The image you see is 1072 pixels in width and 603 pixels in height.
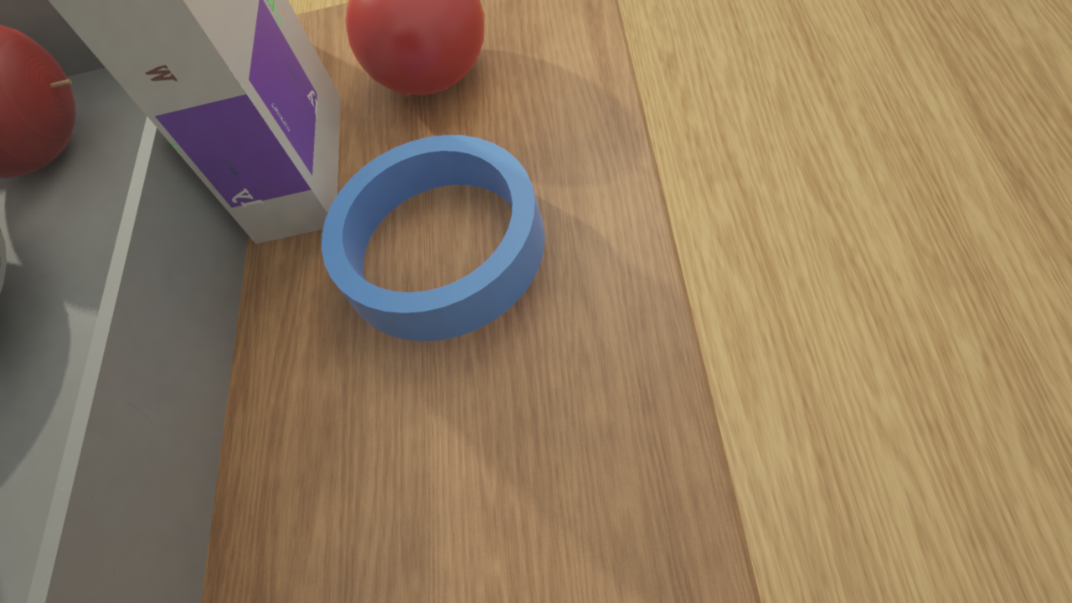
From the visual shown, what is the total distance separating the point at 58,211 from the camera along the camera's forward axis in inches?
16.04

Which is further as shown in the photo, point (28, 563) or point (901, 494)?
point (901, 494)

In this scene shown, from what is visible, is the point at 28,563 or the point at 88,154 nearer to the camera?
the point at 28,563

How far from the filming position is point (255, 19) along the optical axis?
31.9 centimetres

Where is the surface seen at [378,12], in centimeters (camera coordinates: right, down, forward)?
(-7.3, -13.4, 35.4)

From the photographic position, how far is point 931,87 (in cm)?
115.0

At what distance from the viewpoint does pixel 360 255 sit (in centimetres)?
35.0

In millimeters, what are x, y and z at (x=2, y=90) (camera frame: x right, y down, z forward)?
(-262, -103, 374)

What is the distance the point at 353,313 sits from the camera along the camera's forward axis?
0.339 m

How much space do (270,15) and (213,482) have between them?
202 millimetres

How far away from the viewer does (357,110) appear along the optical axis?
0.409 m

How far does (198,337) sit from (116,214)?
0.425 feet

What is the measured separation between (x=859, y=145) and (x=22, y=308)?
3.499ft

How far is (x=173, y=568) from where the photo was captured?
0.271 metres

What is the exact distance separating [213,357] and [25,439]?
0.094m

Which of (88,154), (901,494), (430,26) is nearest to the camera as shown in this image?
(430,26)

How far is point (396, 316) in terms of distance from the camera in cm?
30.8

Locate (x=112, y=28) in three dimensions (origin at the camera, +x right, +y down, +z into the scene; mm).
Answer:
(-147, -95, 266)

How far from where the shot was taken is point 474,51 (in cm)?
37.9

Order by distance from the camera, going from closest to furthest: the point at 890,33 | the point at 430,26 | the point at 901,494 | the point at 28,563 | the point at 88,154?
the point at 28,563
the point at 430,26
the point at 88,154
the point at 901,494
the point at 890,33

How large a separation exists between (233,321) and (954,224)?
0.979 meters

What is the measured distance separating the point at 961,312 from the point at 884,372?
0.130 metres
